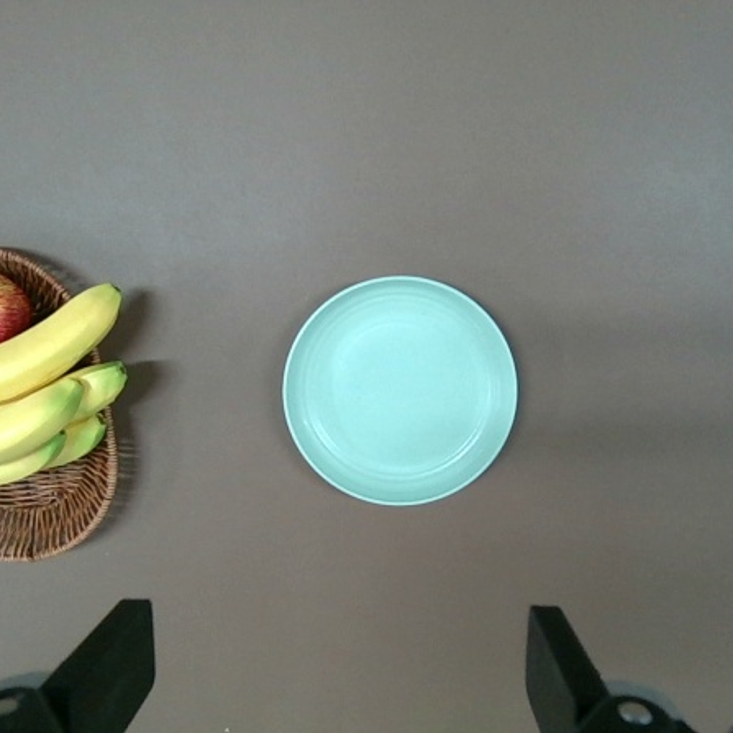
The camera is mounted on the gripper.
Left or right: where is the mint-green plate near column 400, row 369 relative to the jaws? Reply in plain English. Confirmed: right.
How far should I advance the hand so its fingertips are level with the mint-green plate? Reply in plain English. That'd be 40.0 centimeters.
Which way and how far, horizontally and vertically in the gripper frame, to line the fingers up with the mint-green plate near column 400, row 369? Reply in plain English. It's 2.6 centimeters to the right and 5.4 centimeters up in the gripper's frame.
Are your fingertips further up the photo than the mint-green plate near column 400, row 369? No.
